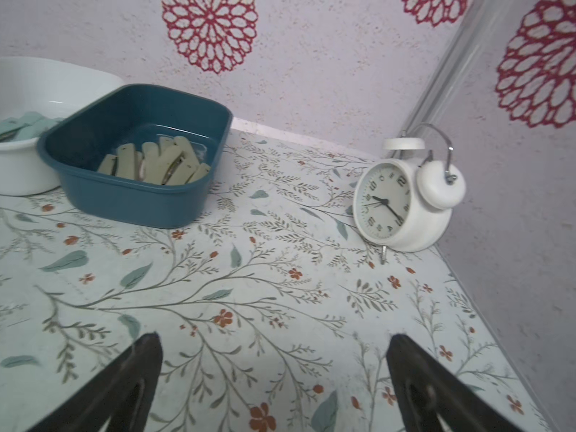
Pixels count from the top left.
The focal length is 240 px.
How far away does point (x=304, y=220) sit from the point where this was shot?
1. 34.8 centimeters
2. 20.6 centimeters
1. 34.8 centimeters
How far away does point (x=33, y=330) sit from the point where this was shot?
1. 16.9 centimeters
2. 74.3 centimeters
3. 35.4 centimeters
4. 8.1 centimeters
1. 16.9 centimeters
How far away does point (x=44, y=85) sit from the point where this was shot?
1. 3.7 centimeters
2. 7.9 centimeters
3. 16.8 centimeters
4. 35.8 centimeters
4. 35.8 centimeters
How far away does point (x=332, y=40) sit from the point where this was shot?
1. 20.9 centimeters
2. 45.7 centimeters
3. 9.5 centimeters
2. 45.7 centimeters
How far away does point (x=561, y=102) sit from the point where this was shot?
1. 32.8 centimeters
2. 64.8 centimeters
1. 32.8 centimeters
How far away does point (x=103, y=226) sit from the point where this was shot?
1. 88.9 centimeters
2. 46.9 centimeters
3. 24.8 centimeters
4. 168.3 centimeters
3. 24.8 centimeters
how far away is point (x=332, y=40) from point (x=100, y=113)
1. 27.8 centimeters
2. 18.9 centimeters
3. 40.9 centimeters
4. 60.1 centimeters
3. 40.9 centimeters
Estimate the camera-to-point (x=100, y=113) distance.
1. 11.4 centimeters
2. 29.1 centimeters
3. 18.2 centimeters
2. 29.1 centimeters
